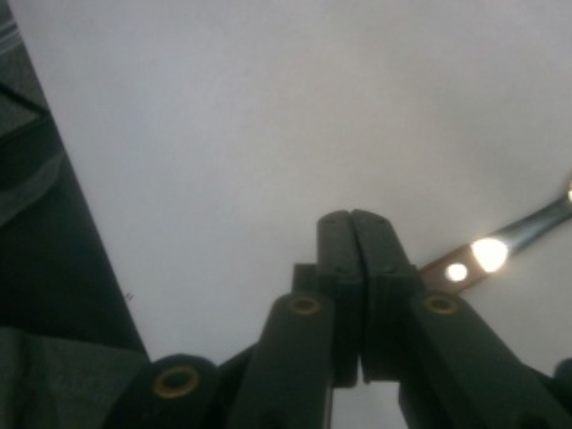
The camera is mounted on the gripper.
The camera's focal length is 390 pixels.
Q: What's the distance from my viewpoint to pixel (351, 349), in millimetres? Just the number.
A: 77
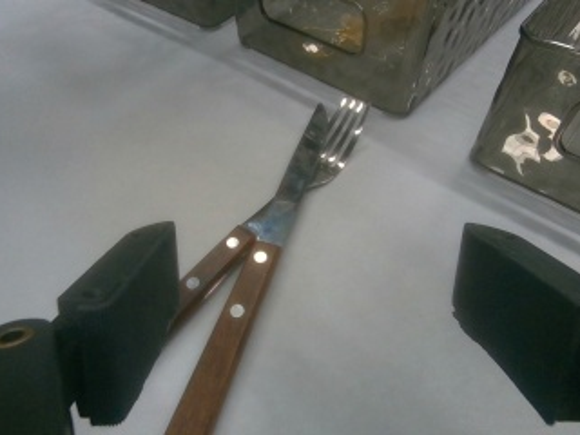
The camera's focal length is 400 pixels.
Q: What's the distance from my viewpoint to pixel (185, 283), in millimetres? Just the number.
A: 176
